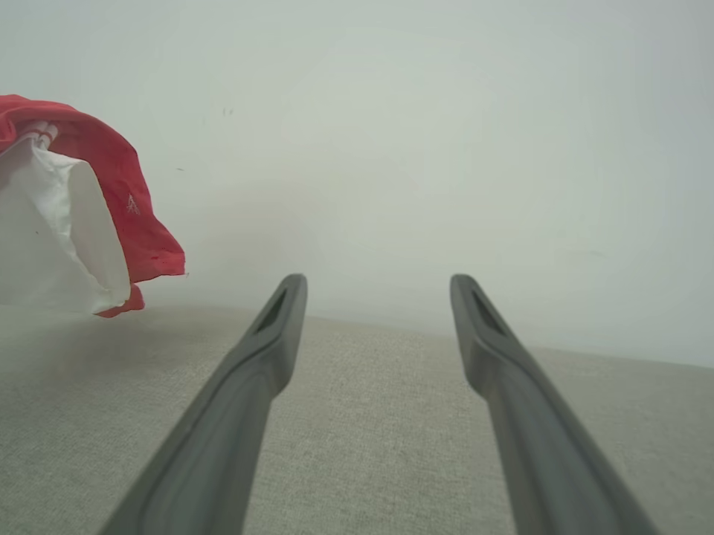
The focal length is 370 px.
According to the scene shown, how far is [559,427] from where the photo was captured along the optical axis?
0.060m

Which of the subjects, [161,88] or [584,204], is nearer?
[584,204]

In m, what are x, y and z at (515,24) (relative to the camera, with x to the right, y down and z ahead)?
(0.192, -0.296, 0.419)

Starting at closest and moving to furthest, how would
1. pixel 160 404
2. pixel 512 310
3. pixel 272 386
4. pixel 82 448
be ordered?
pixel 272 386
pixel 82 448
pixel 160 404
pixel 512 310

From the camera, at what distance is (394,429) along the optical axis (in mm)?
276

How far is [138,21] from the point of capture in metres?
0.549

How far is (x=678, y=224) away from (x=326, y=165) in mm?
485

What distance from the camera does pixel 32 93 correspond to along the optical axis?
2.122 ft

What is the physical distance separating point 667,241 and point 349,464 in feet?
1.619

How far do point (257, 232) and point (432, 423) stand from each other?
17.39 inches

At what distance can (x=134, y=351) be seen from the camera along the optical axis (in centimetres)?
38.5

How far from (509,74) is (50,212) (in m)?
0.491

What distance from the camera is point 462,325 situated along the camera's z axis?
89mm

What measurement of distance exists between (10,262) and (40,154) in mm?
92

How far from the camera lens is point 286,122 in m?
0.538

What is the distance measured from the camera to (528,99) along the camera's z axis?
17.41 inches

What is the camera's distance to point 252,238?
2.036ft

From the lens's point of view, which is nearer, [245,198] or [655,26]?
[655,26]

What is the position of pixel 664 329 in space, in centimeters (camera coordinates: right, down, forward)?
(44.1, 8.9, 48.7)

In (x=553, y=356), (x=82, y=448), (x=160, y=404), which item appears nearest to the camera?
(x=82, y=448)

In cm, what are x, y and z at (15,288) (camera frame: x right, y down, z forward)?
(-26.8, 1.7, 28.7)

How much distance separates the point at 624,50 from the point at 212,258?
675mm

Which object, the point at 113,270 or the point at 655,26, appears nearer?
the point at 113,270
